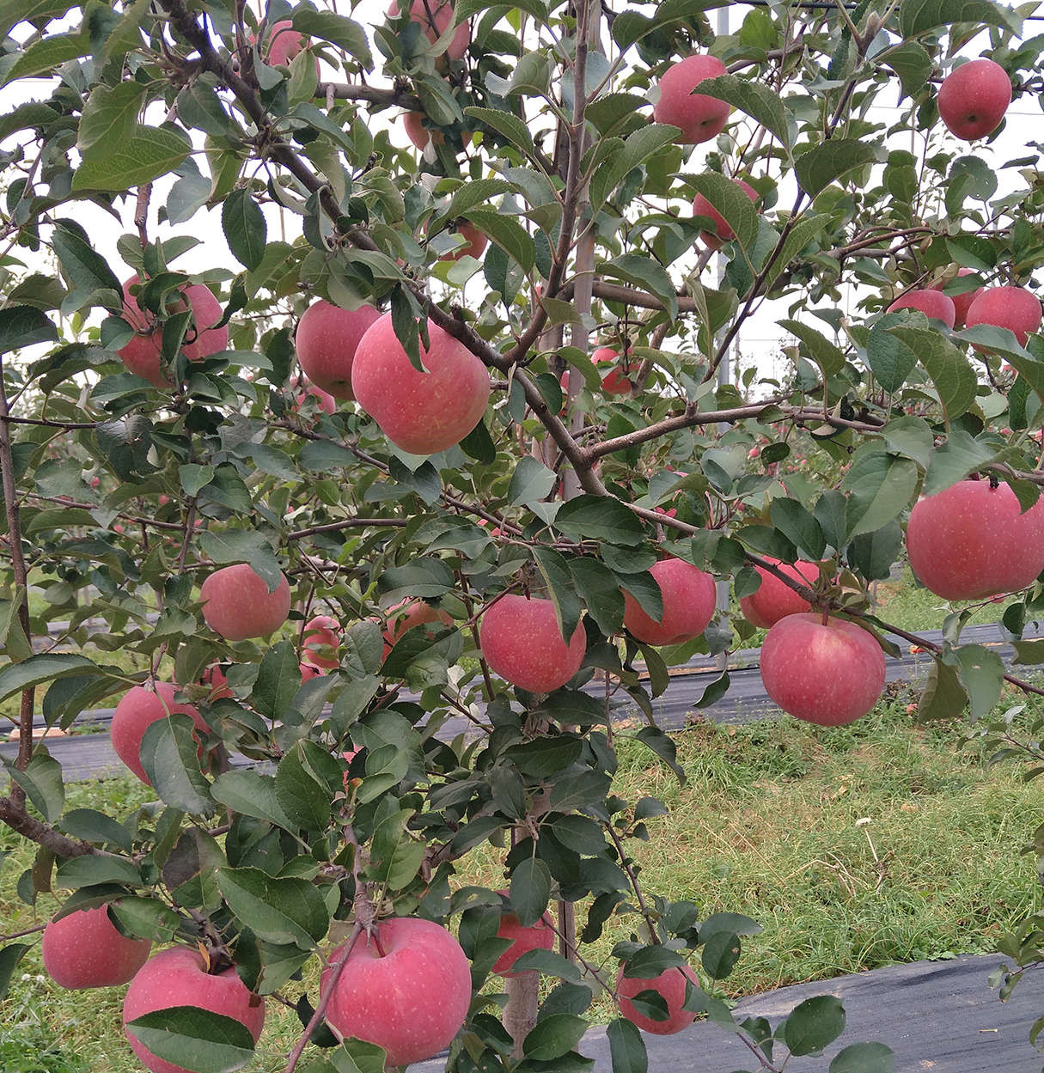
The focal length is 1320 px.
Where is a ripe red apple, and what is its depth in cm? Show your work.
Position in the image: (418, 392)
Endpoints: (355, 351), (478, 422)
Size in pixels = √((478 − 355)² + (422 − 351)²) = 142 px
Actual size ≈ 9.2 cm
Depth = focal length × actual size / size in pixels = 1320 × 9.2 / 142 = 85.5 cm
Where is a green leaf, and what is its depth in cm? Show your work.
Position in the image: (133, 160)
Endpoints: (73, 184), (188, 139)
Size in pixels = √((188 − 73)² + (184 − 139)²) = 123 px
Actual size ≈ 7.0 cm
Depth = focal length × actual size / size in pixels = 1320 × 7.0 / 123 = 75.1 cm
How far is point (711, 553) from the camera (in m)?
0.931
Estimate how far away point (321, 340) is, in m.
0.991
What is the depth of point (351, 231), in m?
0.779
